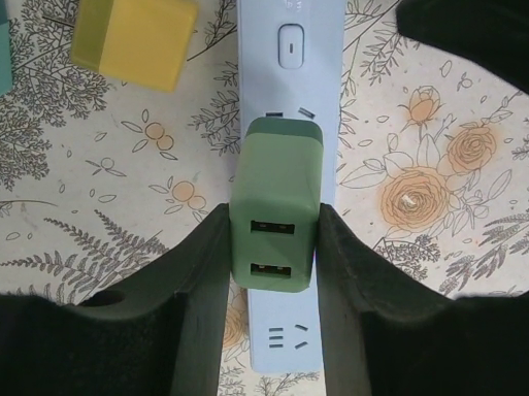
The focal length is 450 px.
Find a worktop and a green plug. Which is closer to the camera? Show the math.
Worktop: at (461, 150), depth ≈ 24.0 cm
Green plug: at (275, 169), depth ≈ 13.1 cm
Compare the depths: 13.1 < 24.0
Answer: green plug
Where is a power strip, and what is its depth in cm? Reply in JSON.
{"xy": [293, 15], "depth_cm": 17.9}
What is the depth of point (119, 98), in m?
0.216
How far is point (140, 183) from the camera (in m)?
0.236
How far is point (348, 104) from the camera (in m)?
0.225
